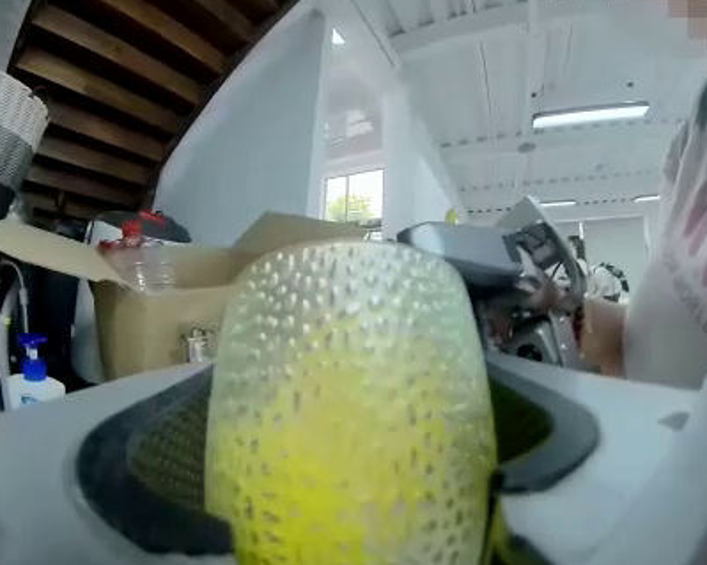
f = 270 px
Q: Give me the range from the camera to the cup at 349,454. Measure in centimetres. No need to be exact. Say it as you would aloud.
A: seven centimetres
Q: Give me the range from the camera to the surface at 305,172. Measure in centimetres. No need to be exact. Say it as you would aloud.
A: one hundred thirteen centimetres
Q: How far off is the surface at 328,319 from whoever took this picture? Measure in centimetres. No need to be exact. Say it as you would aloud.
A: eight centimetres
Q: Nearer to camera: the surface at 498,248, or the surface at 128,153?
A: the surface at 498,248
